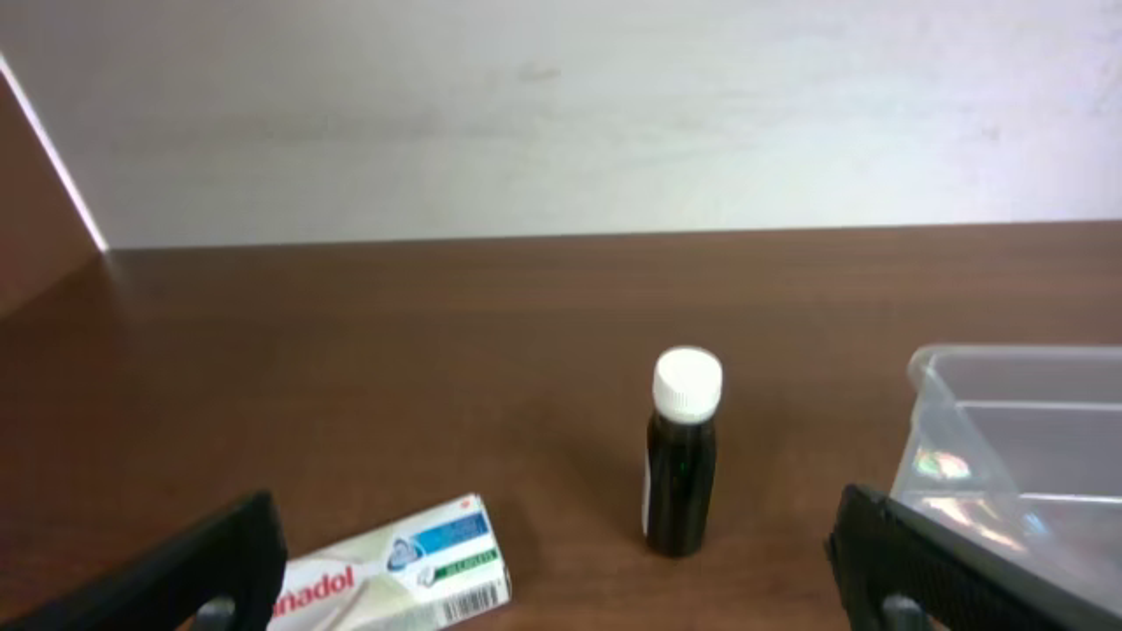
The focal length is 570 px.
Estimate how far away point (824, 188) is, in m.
0.604
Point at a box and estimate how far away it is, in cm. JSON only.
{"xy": [411, 577], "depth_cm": 26.5}
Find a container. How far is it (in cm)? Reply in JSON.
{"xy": [1049, 439], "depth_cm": 29.9}
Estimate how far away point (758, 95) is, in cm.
55.4
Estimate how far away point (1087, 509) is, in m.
0.314
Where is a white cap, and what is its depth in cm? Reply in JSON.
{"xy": [688, 368], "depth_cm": 25.6}
